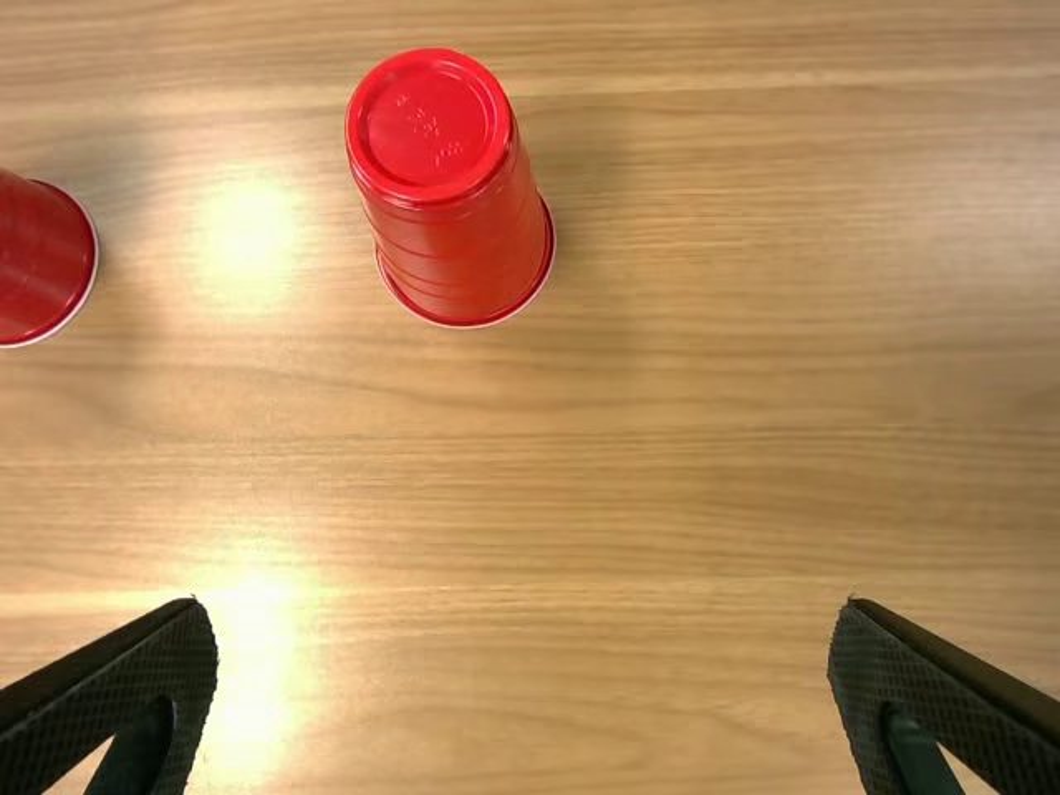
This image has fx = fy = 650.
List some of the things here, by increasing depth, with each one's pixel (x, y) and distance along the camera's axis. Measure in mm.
- red plastic cup: [462, 229]; 255 mm
- red plastic cup: [48, 244]; 330 mm

